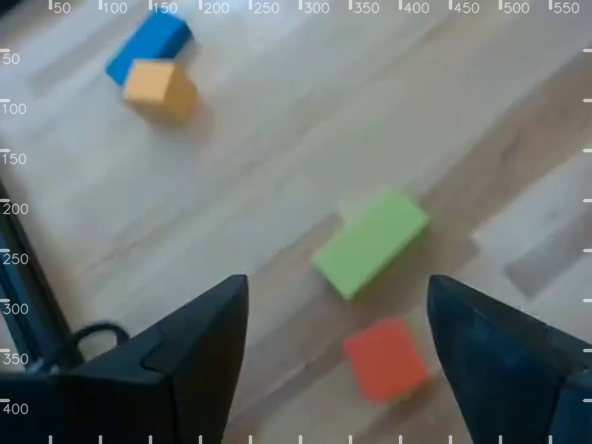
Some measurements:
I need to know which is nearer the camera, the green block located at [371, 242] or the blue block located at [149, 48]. the green block
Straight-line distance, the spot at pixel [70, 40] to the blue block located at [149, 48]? ~3.4in
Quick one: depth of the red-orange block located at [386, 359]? ~7.2in
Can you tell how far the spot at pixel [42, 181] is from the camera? ~11.2in
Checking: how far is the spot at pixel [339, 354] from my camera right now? ~8.4in
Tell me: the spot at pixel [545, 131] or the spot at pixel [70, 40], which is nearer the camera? the spot at pixel [545, 131]
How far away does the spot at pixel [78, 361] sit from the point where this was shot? ~9.3in
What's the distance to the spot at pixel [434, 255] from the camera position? ~8.5in
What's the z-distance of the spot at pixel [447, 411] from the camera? ~7.7in
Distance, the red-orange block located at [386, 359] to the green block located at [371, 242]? ~2.3in
